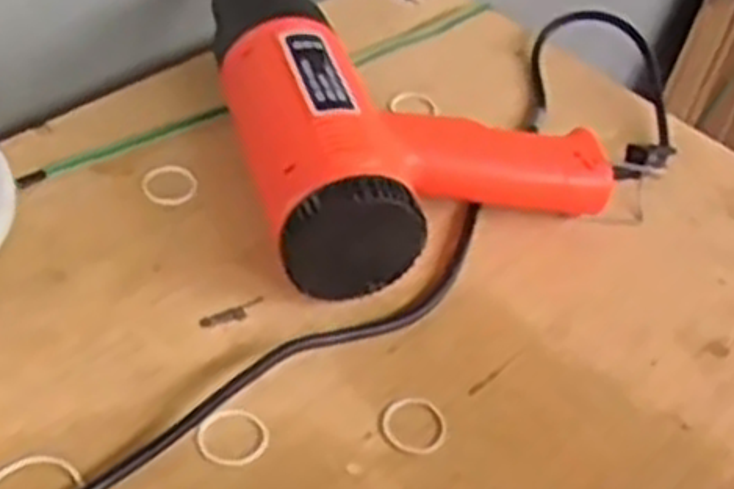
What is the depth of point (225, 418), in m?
0.482
